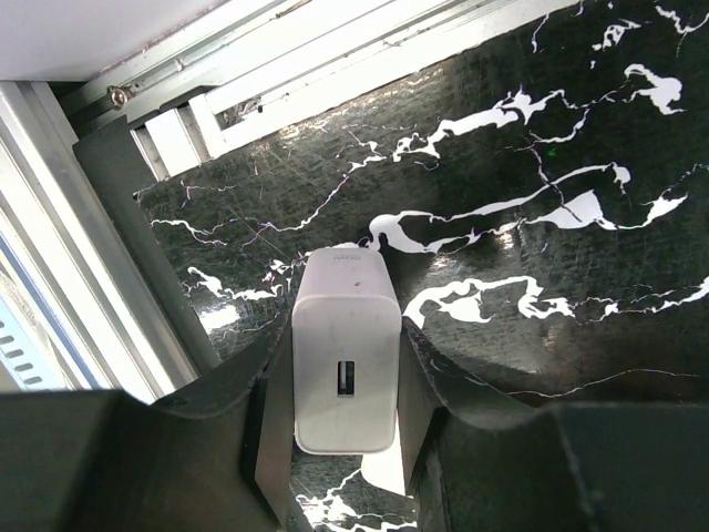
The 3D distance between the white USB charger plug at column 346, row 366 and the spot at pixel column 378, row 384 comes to 0.011 meters.
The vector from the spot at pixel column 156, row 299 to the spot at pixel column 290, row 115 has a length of 0.149 meters.
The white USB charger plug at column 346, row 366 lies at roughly 0.129 meters from the camera.
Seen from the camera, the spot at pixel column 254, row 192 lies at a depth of 0.202 meters.
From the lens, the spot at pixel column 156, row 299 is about 0.268 meters away.
